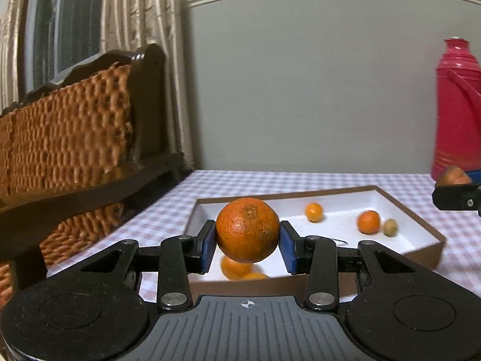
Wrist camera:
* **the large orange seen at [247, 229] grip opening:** 3 centimetres
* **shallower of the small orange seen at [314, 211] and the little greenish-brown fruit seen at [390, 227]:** The little greenish-brown fruit
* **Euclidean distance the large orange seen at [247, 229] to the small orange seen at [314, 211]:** 30 centimetres
